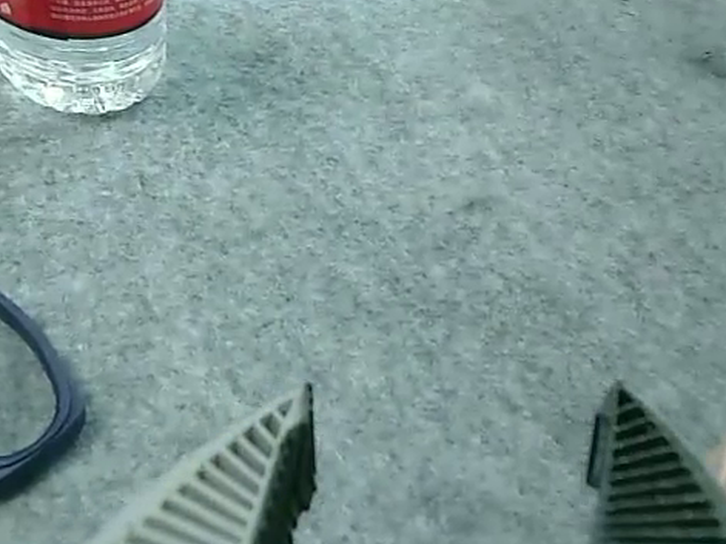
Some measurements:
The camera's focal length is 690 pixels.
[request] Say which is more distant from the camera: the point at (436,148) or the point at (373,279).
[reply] The point at (436,148)
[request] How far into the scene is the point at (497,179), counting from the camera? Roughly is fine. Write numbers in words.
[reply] Thirty centimetres
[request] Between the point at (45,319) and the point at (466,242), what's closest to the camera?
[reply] The point at (45,319)
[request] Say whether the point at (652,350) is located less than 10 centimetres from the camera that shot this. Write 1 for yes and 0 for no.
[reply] 0
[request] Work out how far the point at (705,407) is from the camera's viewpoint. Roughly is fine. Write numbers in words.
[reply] Twenty-five centimetres
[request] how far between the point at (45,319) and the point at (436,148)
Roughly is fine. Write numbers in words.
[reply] Seventeen centimetres
